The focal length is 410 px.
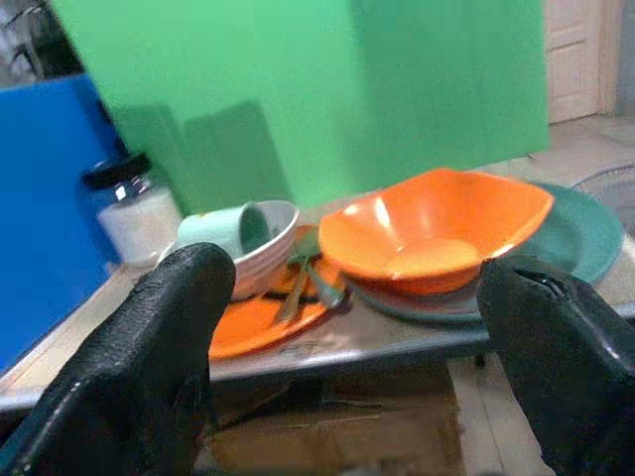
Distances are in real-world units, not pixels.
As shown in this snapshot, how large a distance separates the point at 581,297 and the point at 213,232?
13.94 inches

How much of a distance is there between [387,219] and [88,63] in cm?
47.6

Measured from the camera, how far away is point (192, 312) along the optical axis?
3.07 inches

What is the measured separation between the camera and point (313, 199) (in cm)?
61.8

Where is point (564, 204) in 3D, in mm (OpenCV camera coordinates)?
(220, -32, 367)

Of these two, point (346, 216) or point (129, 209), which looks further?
point (129, 209)

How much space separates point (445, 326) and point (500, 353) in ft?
0.713

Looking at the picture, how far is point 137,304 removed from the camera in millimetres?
70

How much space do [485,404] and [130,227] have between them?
0.862m

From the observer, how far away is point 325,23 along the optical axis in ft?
1.660

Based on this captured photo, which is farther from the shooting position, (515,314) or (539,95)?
(539,95)

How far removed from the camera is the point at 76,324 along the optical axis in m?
0.498

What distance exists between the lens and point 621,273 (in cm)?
30.0

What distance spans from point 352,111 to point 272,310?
0.307 m

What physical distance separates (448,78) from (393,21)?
0.101m

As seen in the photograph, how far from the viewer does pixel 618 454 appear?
0.062 meters

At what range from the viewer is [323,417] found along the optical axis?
0.542 m

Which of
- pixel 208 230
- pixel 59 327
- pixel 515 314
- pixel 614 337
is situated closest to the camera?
pixel 614 337

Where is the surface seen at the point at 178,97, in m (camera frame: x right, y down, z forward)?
(-0.203, -0.200, 0.568)

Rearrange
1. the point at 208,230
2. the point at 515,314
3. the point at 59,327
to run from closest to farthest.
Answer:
the point at 515,314 → the point at 208,230 → the point at 59,327

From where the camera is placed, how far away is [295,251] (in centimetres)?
45.3

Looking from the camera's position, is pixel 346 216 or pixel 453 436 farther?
pixel 453 436

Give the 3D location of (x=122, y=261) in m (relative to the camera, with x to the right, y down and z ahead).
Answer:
(-0.308, 0.034, 0.623)
